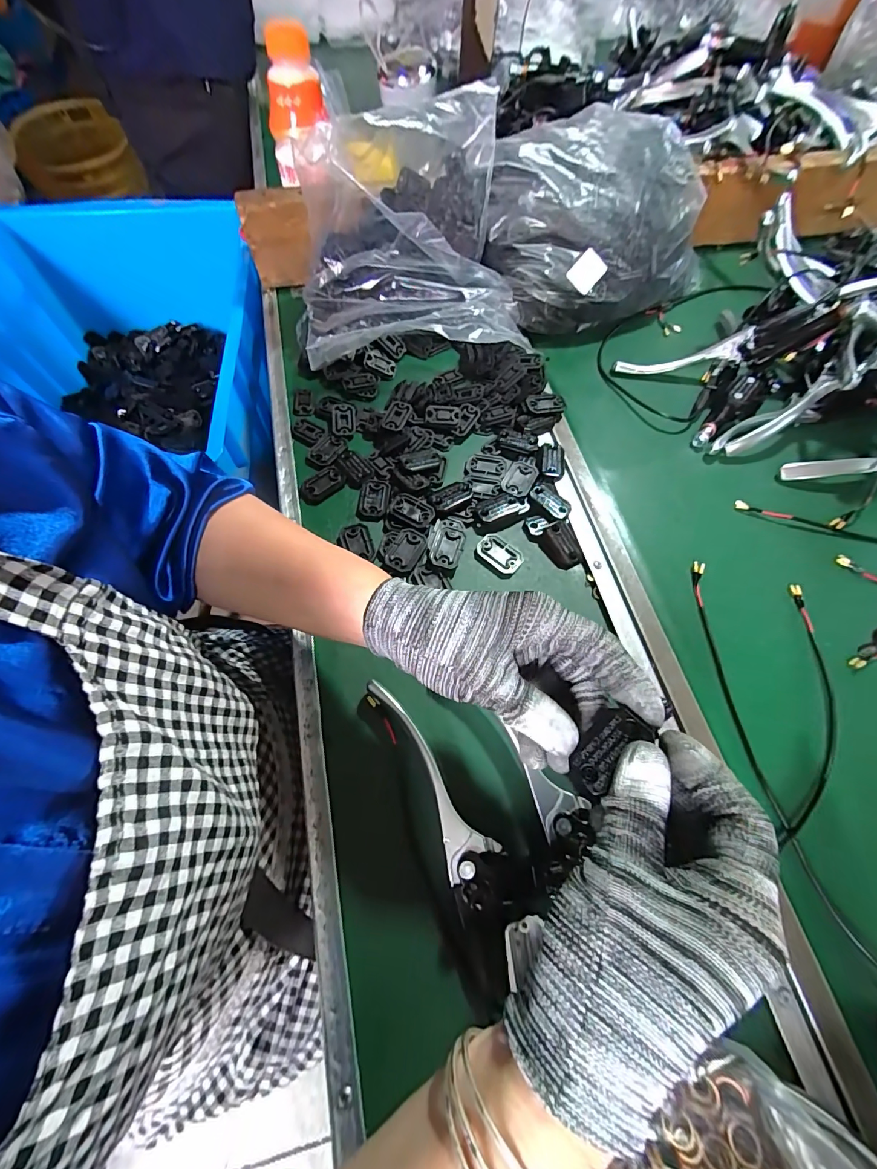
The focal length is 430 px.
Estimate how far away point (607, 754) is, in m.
0.208
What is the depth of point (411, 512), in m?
0.395
